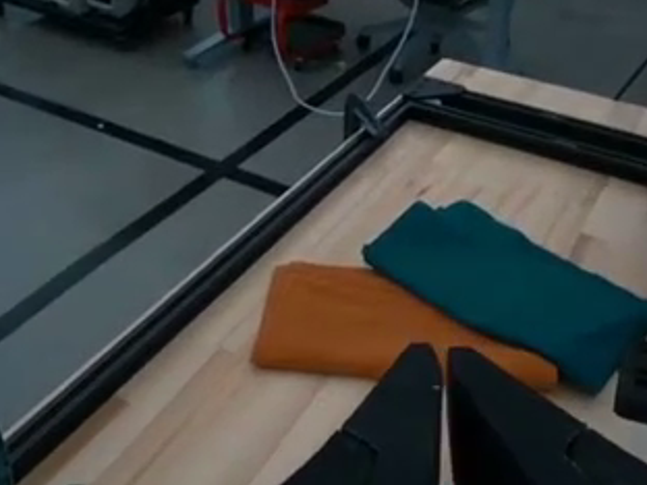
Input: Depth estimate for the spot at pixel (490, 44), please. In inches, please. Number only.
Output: 100.6
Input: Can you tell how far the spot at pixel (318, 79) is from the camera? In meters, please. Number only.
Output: 2.909
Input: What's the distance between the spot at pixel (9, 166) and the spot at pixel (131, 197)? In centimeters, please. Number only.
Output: 49.8
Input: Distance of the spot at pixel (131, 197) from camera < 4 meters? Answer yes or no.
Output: yes
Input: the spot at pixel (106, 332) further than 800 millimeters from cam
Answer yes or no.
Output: yes
